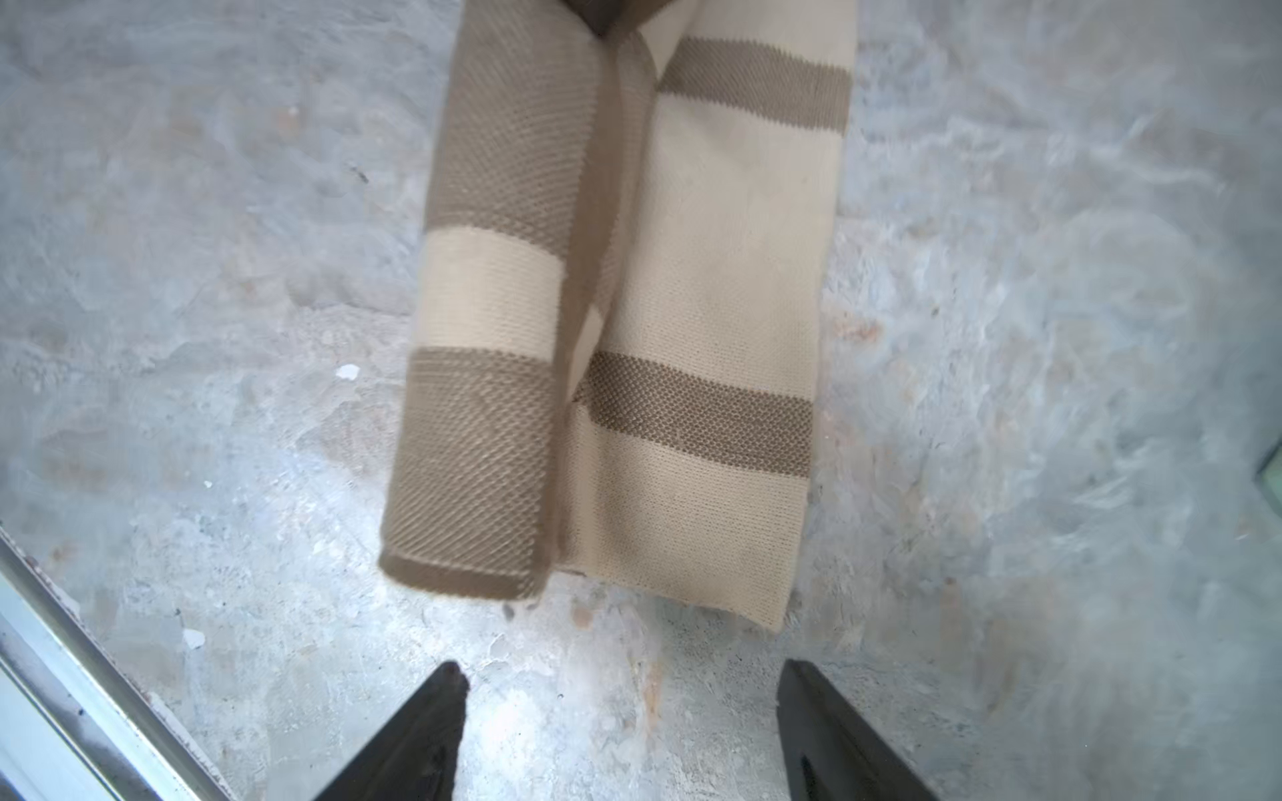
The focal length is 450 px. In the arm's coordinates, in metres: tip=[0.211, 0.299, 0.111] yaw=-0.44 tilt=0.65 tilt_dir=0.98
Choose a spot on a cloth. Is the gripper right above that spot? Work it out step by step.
Cloth: pixel (603, 448)
Going straight down, the gripper lands at: (602, 586)
Offset right in the picture ≈ 0.000 m
Offset up in the picture ≈ 0.054 m
Picture right, in the arm's axes = (cos(yaw), sin(yaw)) = (cos(-0.44), sin(-0.44)) = (0.905, -0.426)
Picture up, in the arm's axes = (-sin(yaw), cos(yaw)) = (0.426, 0.905)
Move = offset right × picture right + offset up × picture up = 0.000 × (0.905, -0.426) + 0.054 × (0.426, 0.905) = (0.023, 0.049) m
New position = tip + move = (0.211, 0.299) + (0.023, 0.049) = (0.234, 0.348) m
Length of the move = √(0.023² + 0.049²) = 0.054 m
Lined up (within 0.02 m)? 0.054 ≥ 0.02, so no
